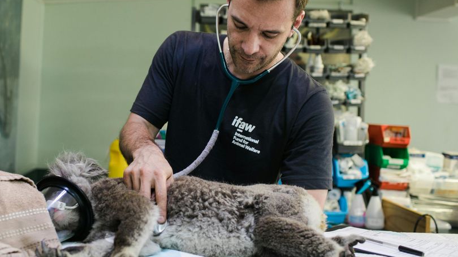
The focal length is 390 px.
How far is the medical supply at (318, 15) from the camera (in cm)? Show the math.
Endpoints: (307, 13), (330, 16)
Physical span: about 23.1 cm
Span in pixels = sqrt((330 - 307)^2 + (16 - 13)^2) = 23 px
Depth = focal length * physical span / span in pixels = 390 * 23.1 / 23 = 391.7 cm
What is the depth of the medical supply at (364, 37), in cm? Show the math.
Endpoints: (352, 39), (372, 39)
Physical span: about 20.0 cm
Span in pixels = 372 - 352 = 20 px
Depth = focal length * physical span / span in pixels = 390 * 20.0 / 20 = 390.0 cm
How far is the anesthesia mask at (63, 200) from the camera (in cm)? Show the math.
Endpoints: (52, 175), (81, 241)
Physical span: about 16.3 cm
Span in pixels = sqrt((81 - 52)^2 + (241 - 175)^2) = 72 px
Depth = focal length * physical span / span in pixels = 390 * 16.3 / 72 = 88.3 cm
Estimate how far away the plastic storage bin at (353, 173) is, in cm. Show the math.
Endpoints: (332, 171), (368, 171)
Physical span: about 33.8 cm
Span in pixels = 368 - 332 = 36 px
Depth = focal length * physical span / span in pixels = 390 * 33.8 / 36 = 366.2 cm
